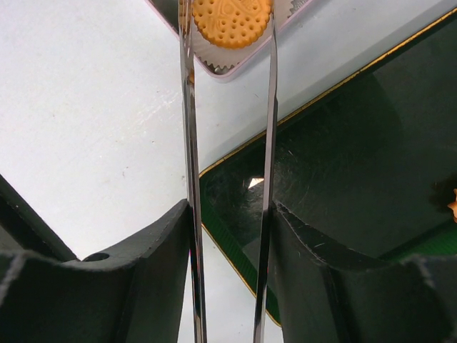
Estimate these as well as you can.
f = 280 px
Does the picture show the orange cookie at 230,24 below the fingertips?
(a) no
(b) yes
(a)
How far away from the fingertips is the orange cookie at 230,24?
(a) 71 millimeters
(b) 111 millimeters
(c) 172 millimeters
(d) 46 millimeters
(b)
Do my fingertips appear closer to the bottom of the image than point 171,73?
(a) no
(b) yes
(b)
